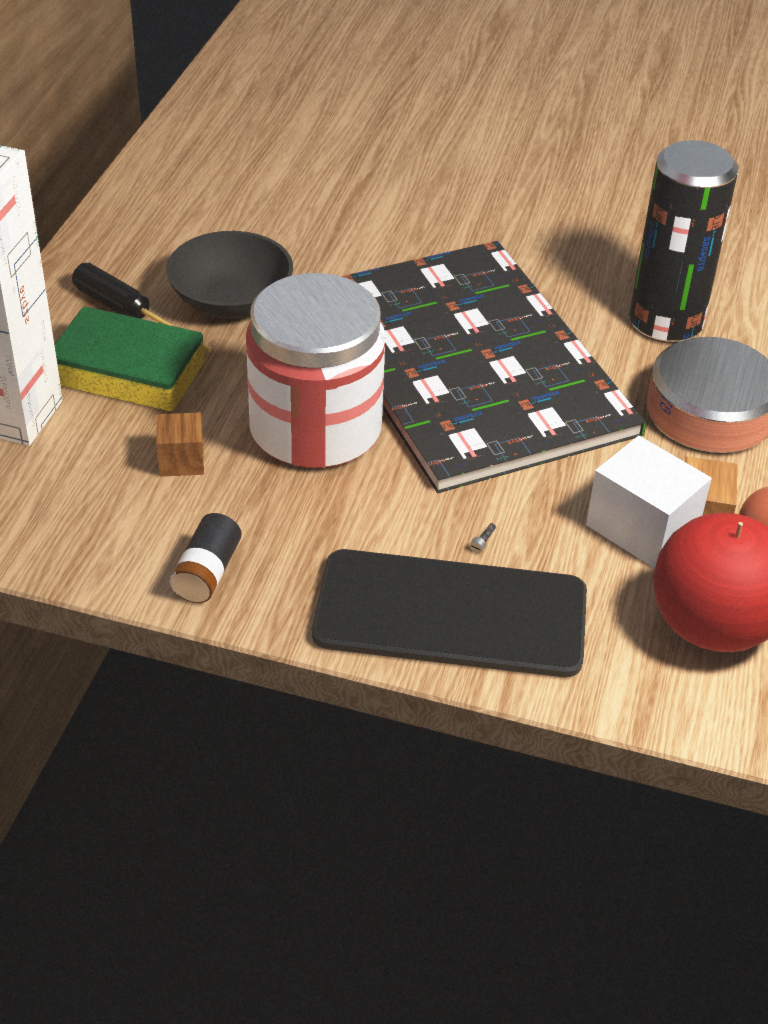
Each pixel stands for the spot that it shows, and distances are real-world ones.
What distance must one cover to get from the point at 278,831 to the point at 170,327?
3.249ft

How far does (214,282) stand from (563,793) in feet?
3.40

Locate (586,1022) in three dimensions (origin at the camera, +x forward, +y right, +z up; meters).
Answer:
(1.710, 0.226, -0.569)

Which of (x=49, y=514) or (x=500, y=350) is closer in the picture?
(x=49, y=514)

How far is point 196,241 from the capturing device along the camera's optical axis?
3.601 feet

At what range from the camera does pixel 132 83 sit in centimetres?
172.5

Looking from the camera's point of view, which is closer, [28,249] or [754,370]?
[28,249]

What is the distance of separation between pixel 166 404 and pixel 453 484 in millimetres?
197

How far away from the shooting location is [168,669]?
205.0 centimetres

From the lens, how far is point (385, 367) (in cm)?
102.7

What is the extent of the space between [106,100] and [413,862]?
951 millimetres

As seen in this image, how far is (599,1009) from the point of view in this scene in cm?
172.2

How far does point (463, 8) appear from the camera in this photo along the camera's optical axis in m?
1.42

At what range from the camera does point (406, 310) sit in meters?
1.07

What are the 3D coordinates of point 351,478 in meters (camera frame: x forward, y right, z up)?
(0.967, -0.020, 0.021)

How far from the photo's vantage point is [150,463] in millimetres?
971

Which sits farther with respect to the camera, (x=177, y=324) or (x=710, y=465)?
(x=177, y=324)

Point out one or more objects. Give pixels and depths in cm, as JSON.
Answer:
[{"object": "phone", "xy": [452, 613], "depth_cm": 87.8}, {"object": "jar", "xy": [315, 370], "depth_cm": 91.5}]
